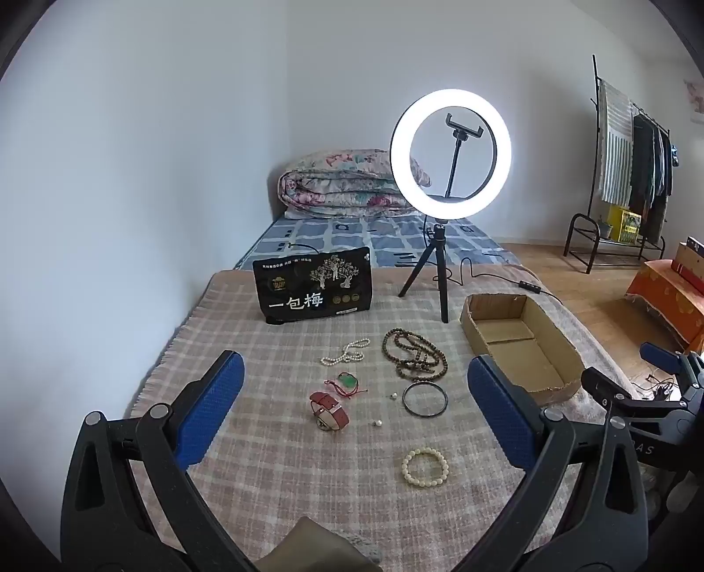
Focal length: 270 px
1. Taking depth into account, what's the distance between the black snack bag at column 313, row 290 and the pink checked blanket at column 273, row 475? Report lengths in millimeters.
Just about 367 millimeters.
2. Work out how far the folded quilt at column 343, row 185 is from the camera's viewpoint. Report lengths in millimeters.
About 1272 millimeters from the camera.
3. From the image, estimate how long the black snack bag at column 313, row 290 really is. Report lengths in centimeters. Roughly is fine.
24 centimeters, roughly.
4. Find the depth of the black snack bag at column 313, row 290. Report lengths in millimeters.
Looks like 556 millimeters.
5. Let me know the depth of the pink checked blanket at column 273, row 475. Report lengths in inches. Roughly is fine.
The camera is 11 inches from the pink checked blanket at column 273, row 475.
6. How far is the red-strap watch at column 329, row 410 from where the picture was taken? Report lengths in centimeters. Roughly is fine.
Maybe 32 centimeters.
